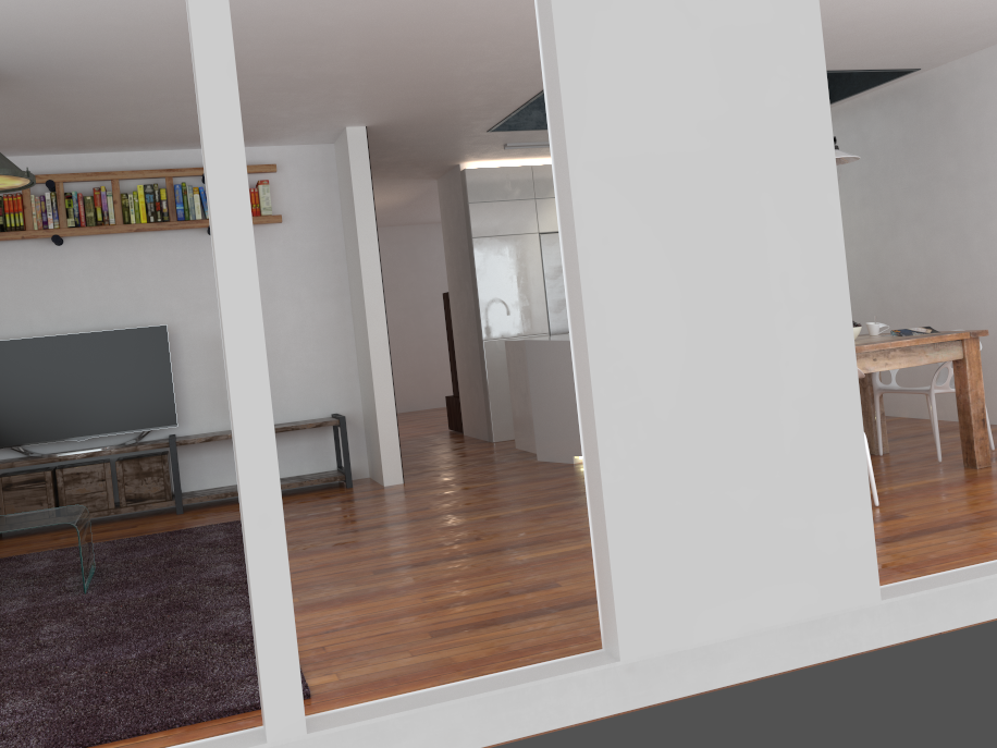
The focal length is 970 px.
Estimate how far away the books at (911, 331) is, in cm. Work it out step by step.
Opposite edges: (890, 334), (937, 330)
Actual size ≈ 27.0 cm
Apparent size = √((937 − 890)² + (334 − 330)²) = 47 px
Distance = focal length × actual size ÷ apparent size = 970 × 27.0 ÷ 47 = 557.2 cm
